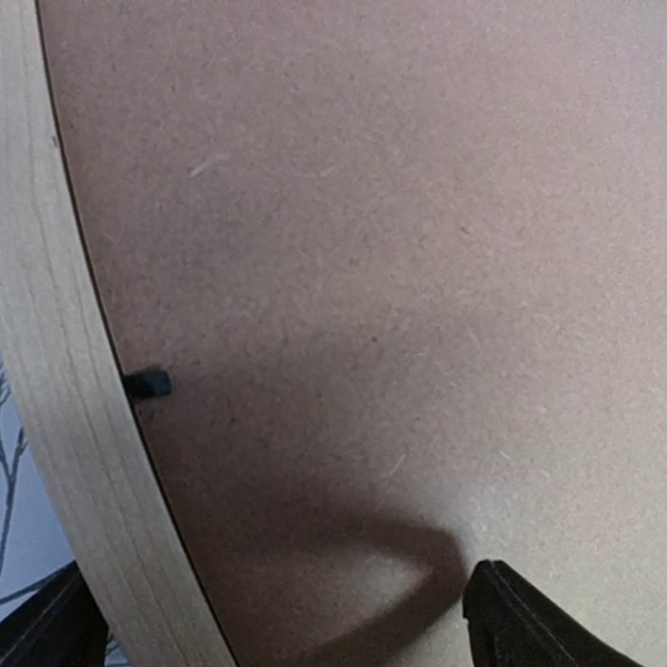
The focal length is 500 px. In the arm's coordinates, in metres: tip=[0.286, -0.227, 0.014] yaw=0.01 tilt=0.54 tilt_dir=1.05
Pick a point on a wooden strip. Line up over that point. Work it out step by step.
Wooden strip: pixel (53, 340)
Going straight down, the gripper lands at: (285, 588)
Offset right in the image: about -0.041 m
Offset up in the image: about 0.051 m
Image right, in the arm's axes = (cos(yaw), sin(yaw)) = (cos(0.01), sin(0.01)) = (1.000, 0.010)
Image up, in the arm's axes = (-sin(yaw), cos(yaw)) = (-0.010, 1.000)
Move = offset right * image right + offset up * image up = -0.041 * (1.000, 0.010) + 0.051 * (-0.010, 1.000) = (-0.042, 0.051) m
New position = tip + move = (0.286, -0.227) + (-0.042, 0.051) = (0.244, -0.176) m
Length of the move = sqrt((-0.042)^2 + 0.051^2) = 0.066 m
Lined up already (within 0.02 m)? 0.066 >= 0.02, so no
